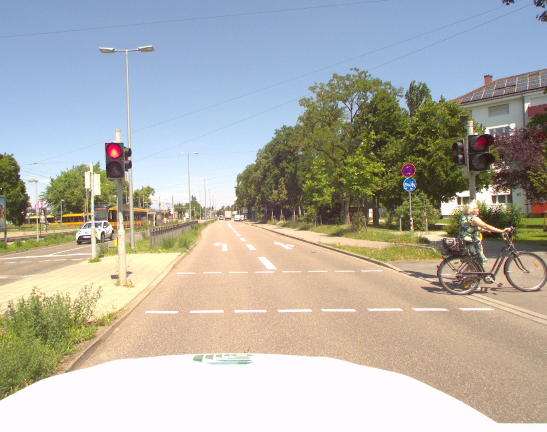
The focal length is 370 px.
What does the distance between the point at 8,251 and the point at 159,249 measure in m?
9.44

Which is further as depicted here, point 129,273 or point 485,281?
point 129,273

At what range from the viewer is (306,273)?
9655mm

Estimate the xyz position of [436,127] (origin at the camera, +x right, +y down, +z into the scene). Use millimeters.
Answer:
(11993, -6591, 30136)

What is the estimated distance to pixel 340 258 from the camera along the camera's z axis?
512 inches

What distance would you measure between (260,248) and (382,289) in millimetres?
9725

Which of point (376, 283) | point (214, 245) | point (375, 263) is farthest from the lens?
point (214, 245)

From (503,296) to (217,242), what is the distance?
15665mm

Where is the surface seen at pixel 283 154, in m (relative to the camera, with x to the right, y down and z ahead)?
(1.15, -9.64, 59.67)

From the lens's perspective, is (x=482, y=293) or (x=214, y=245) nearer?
(x=482, y=293)

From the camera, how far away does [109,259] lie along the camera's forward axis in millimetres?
12134

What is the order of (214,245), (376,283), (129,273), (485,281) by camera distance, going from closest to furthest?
(485,281) < (376,283) < (129,273) < (214,245)

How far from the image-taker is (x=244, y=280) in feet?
28.1

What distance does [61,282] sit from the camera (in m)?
7.55

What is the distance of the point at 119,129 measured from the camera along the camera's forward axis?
750 cm

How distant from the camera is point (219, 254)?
14.3 m

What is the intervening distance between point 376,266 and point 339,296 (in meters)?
4.41

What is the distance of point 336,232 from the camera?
80.8 ft

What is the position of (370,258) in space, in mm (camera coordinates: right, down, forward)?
(2946, 1322, 12279)

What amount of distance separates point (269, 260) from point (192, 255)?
3.48 metres

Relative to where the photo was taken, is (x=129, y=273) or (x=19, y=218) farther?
(x=19, y=218)

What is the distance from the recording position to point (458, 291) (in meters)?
7.50

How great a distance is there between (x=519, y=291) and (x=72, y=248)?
19801 mm
